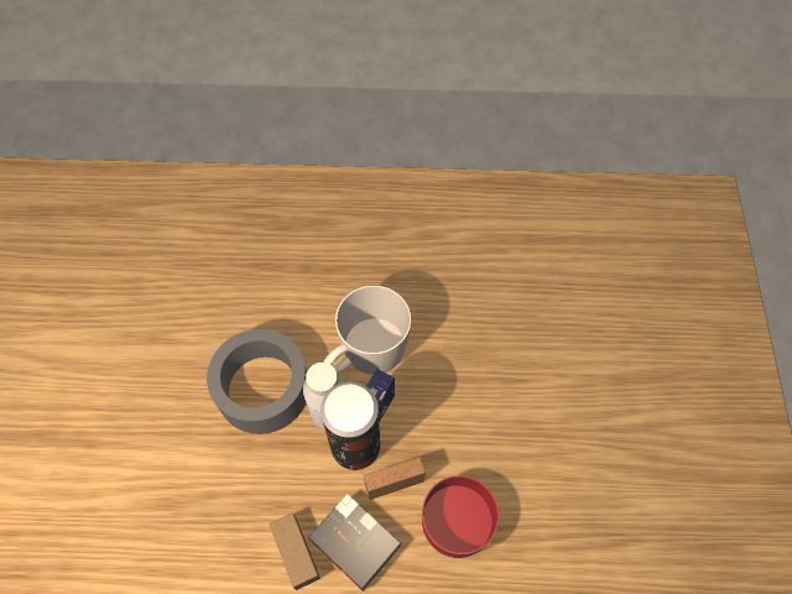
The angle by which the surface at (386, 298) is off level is 87°.
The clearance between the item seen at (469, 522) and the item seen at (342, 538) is 1.0 inches.
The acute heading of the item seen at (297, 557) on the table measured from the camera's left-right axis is 65°.
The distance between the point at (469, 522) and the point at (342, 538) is 5.2 inches.
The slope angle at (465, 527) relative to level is 0°.
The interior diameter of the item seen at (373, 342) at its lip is 3.0 inches.
